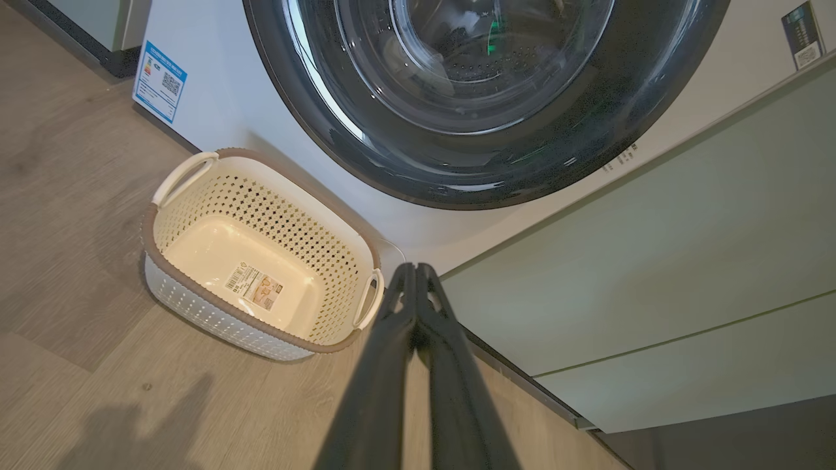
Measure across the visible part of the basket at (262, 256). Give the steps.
Physical span ~ 24.2 cm
Opposite edges: (206, 330), (310, 194)
Apparent span = sqrt((310 - 206)**2 + (330 - 194)**2) = 171 px
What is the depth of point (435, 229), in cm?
55.0
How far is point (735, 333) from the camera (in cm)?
57.8
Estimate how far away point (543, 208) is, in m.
0.478
